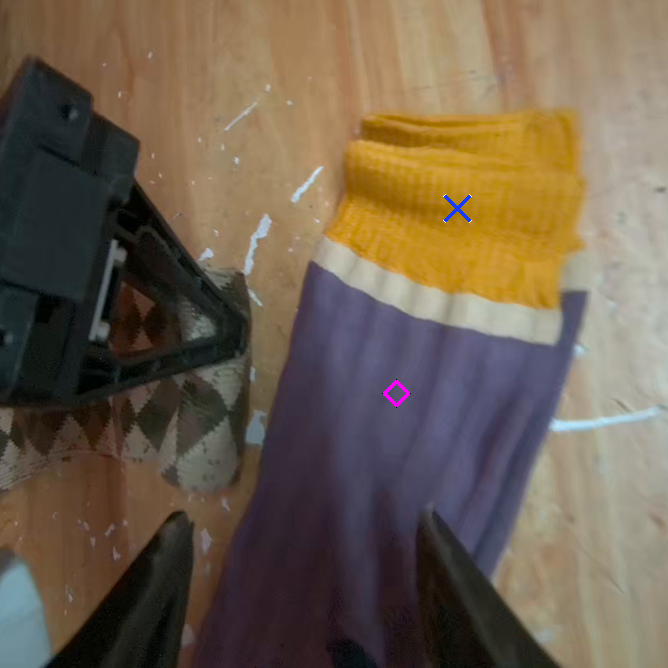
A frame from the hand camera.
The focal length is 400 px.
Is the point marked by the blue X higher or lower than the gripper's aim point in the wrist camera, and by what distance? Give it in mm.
In the wrist view, the vertical jog that puts the tool tip in line with the point marked by the blue X is 54 millimeters up.
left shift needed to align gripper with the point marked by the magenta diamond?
no
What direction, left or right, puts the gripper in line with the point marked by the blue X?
The side of the gripper that the point marked by the blue X is on is the right.
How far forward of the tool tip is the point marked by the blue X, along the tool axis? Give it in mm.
To be level with the point marked by the blue X, the gripper must still advance 73 millimeters.
